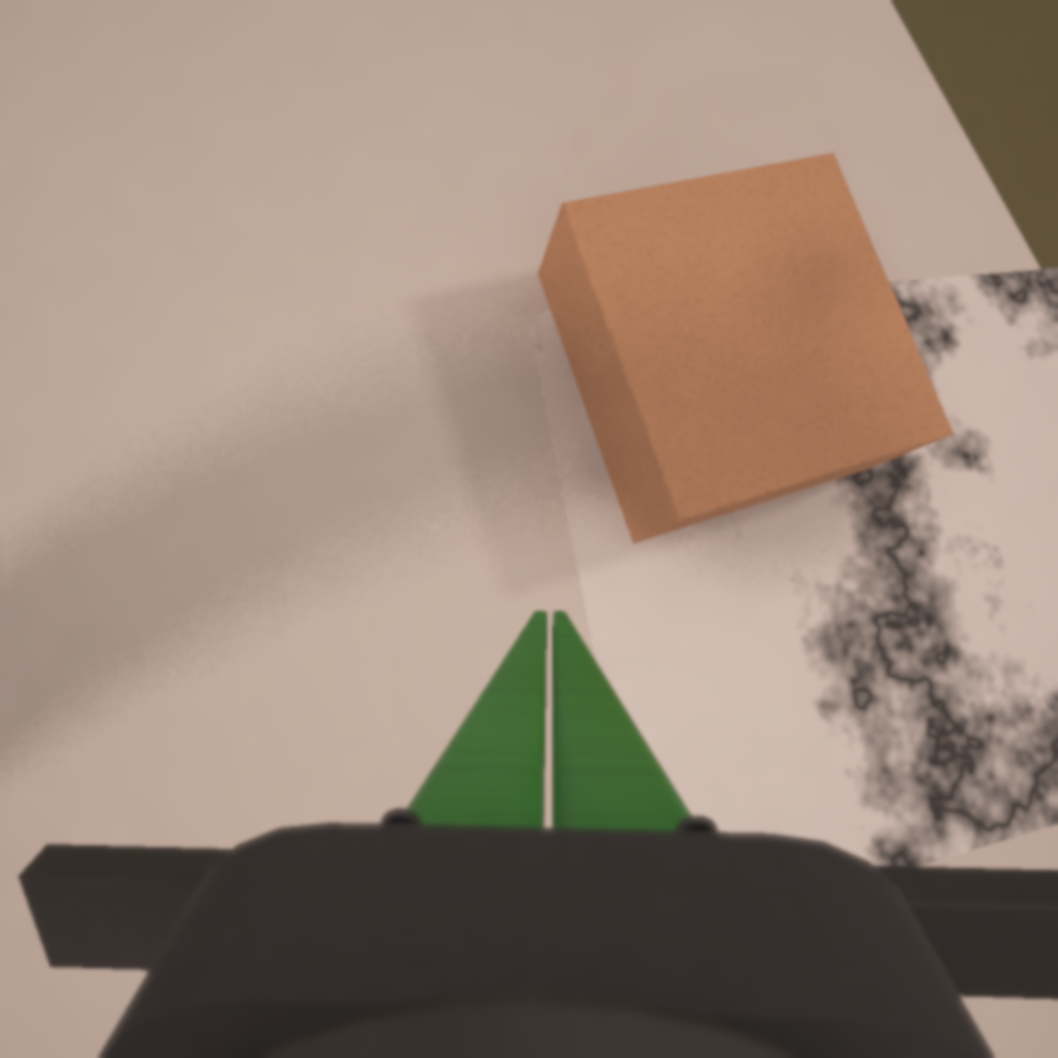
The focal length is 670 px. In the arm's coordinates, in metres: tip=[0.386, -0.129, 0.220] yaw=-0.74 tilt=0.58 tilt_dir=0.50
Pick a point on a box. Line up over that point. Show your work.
Box: pixel (733, 341)
Spot straight below the gripper: (481, 639)
Gap right in the image ≈ 0.100 m
Gap up in the image ≈ 0.128 m
Image right, in the arm's axes = (cos(yaw), sin(yaw)) = (cos(-0.74), sin(-0.74)) = (0.738, -0.674)
Image up, in the arm's axes = (-sin(yaw), cos(yaw)) = (0.674, 0.738)
Move = gap right × image right + gap up × image up = 0.100 × (0.738, -0.674) + 0.128 × (0.674, 0.738) = (0.160, 0.027) m
Target = tip + move = (0.386, -0.129) + (0.160, 0.027) = (0.546, -0.102) m
Length of the move = √(0.160² + 0.027²) = 0.162 m
Lined up before moving (within 0.02 m)? 0.162 ≥ 0.02, so no
